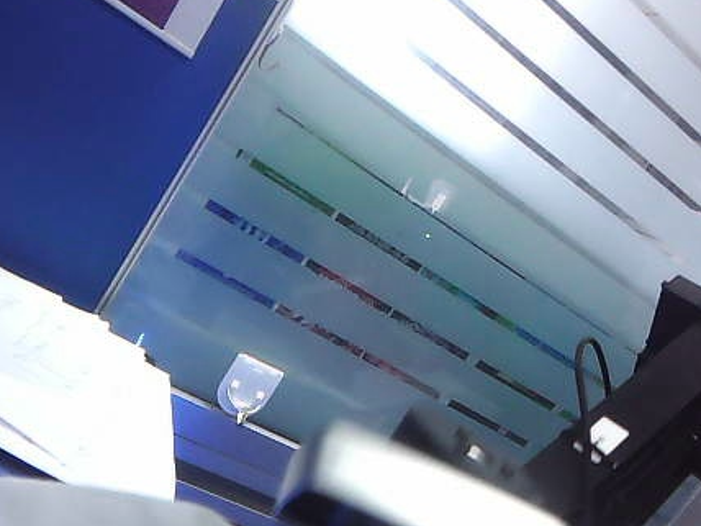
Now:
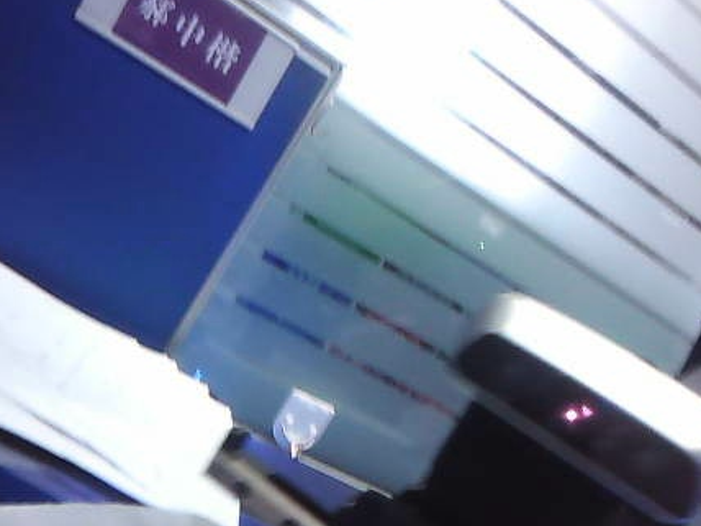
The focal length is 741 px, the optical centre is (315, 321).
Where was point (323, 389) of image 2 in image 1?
[271, 351]
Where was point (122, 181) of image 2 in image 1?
[42, 113]
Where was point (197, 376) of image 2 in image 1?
[136, 339]
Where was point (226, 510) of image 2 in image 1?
[160, 486]
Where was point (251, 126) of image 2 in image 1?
[191, 55]
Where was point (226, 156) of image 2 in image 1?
[163, 89]
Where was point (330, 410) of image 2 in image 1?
[278, 373]
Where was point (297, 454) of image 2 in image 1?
[242, 419]
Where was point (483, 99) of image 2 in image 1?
[448, 37]
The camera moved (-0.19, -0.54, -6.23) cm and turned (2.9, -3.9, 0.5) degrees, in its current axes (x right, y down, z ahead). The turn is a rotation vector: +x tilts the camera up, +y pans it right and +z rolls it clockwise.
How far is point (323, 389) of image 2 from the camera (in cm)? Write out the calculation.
In image 1: (271, 351)
Lens distortion: small
Corrected for the turn = (271, 351) rotated by (-2.9, 3.9, -0.5) degrees = (322, 389)
Parallax in x = 322 - 323 = -1 px, too small to triangulate
Estimated depth ≈ 90.0 cm
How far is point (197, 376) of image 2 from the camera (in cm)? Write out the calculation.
In image 1: (136, 339)
Lens distortion: small
Corrected for the turn = (136, 339) rotated by (-2.9, 3.9, -0.5) degrees = (189, 377)
Parallax in x = 189 - 197 = -8 px, too small to triangulate
Estimated depth ≈ 85.8 cm
